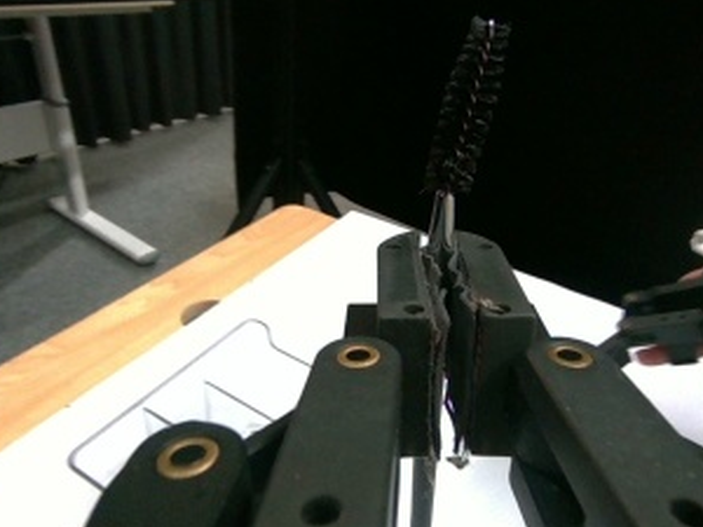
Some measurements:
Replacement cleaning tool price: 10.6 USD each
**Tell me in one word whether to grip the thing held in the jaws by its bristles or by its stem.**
Stem

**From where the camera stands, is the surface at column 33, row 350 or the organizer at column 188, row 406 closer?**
The closer one is the organizer at column 188, row 406.

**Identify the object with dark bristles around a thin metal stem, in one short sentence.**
It is a small bristle brush with a twisted wire stem.

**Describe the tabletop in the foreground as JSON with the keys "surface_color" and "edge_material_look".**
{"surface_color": "white", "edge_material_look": "light wood"}

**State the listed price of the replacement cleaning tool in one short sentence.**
The replacement cleaning tool costs 10.6 USD.

